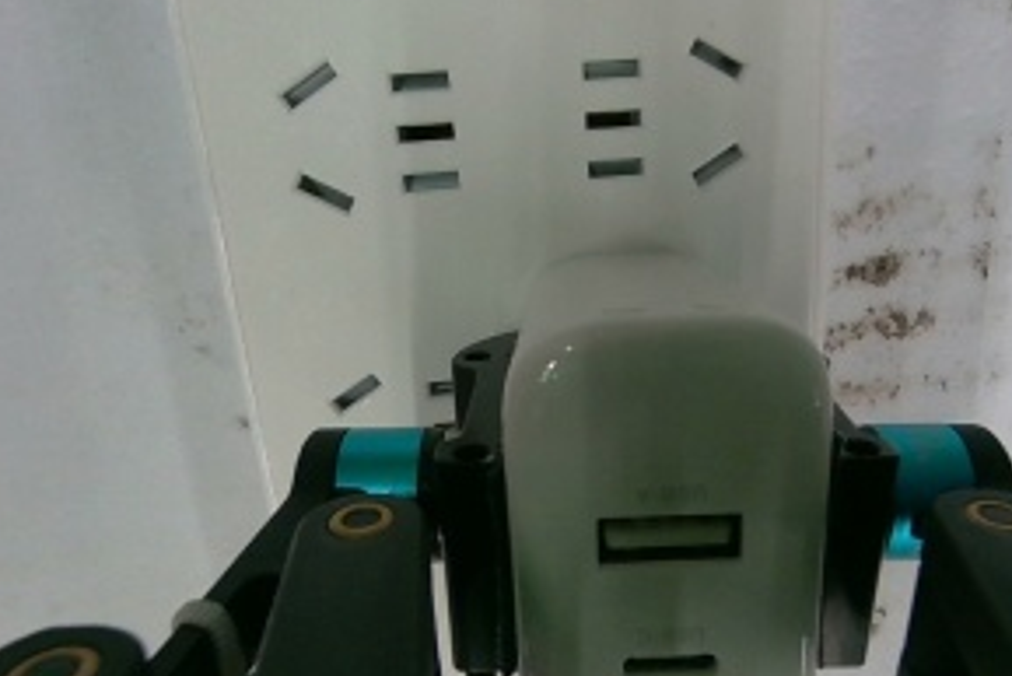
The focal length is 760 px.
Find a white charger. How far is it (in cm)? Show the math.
Pixel: (667, 390)
Endpoints: (513, 523), (824, 523)
Span in the image = 824 - 513 = 311 px
True span ≈ 3.0 cm
Distance from the camera = focal length * true span / span in the image = 760 * 3.0 / 311 = 7.3 cm
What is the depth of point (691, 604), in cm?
7.6
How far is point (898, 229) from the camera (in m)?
0.139
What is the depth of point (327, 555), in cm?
6.8
